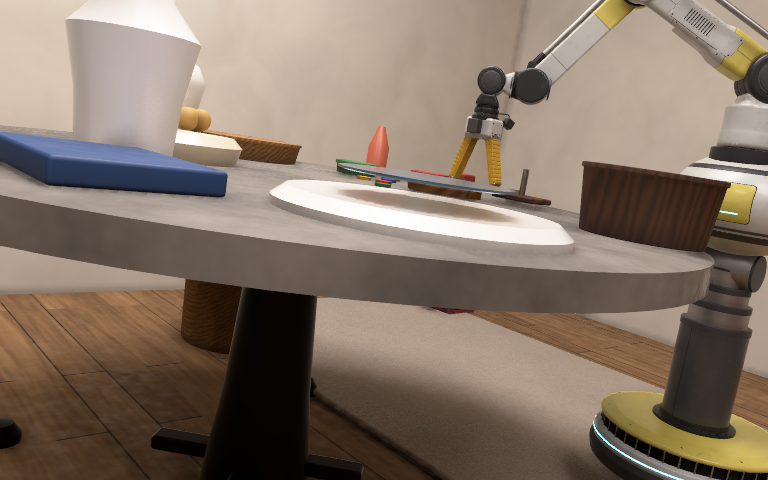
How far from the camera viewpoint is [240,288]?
7.873 ft

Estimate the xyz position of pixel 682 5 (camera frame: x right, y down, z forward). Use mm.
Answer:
(696, -547, 1554)

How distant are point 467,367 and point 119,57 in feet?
6.350

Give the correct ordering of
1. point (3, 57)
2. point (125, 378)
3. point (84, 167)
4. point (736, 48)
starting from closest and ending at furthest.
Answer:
point (84, 167) < point (736, 48) < point (125, 378) < point (3, 57)

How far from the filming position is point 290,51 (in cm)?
335.7

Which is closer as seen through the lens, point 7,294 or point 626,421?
point 626,421

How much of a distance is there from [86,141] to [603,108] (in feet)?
11.420

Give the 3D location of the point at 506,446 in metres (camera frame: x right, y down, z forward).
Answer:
(0.362, 0.610, 1.968)

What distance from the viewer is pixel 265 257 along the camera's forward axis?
64.6cm

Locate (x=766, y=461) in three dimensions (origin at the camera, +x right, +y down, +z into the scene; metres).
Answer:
(0.877, 0.508, 1.528)

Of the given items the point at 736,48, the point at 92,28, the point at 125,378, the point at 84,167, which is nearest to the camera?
the point at 84,167

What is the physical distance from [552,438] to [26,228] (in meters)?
1.791

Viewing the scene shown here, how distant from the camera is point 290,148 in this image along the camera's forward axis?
1.909 m

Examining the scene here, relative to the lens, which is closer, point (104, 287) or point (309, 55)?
point (104, 287)

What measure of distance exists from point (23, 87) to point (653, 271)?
8.430 feet

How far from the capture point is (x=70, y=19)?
1.063 metres

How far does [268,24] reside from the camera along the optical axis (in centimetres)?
324.7

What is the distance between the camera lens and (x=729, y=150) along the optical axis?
60.82 inches

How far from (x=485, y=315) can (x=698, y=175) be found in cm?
220.9

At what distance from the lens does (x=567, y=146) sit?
164.64 inches

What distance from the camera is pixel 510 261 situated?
2.414 feet

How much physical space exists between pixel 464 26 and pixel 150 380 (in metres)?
2.947

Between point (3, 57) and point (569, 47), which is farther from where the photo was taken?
point (3, 57)
